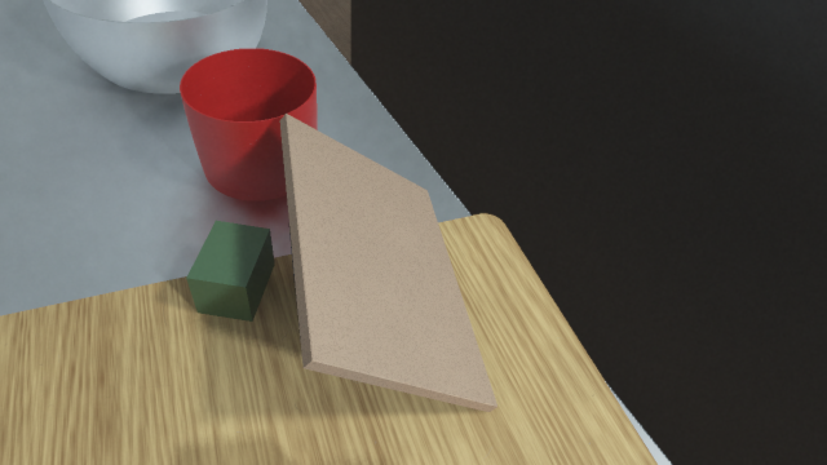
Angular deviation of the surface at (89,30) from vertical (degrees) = 2
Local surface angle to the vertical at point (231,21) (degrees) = 3
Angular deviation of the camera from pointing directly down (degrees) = 43
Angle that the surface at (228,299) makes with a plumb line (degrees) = 0
